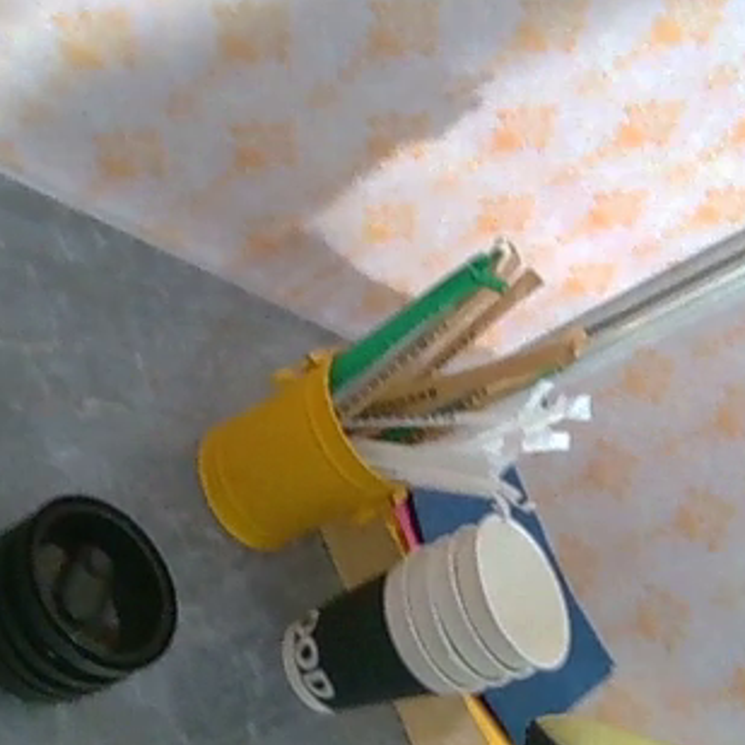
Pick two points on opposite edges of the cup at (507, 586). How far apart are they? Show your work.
Actual size ≈ 8.3 cm
Endpoints: (481, 520), (540, 668)
Size in the image = √((540 - 481)² + (668 - 520)²) = 159 px
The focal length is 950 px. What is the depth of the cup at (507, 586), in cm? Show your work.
Distance = focal length × actual size / size in the image = 950 × 8.3 / 159 = 49.6 cm
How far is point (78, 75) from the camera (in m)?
0.589
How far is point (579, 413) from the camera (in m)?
0.549
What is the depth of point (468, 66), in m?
0.625
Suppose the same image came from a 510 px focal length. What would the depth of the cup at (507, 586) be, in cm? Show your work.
Distance = focal length × actual size / size in the image = 510 × 8.3 / 159 = 26.6 cm
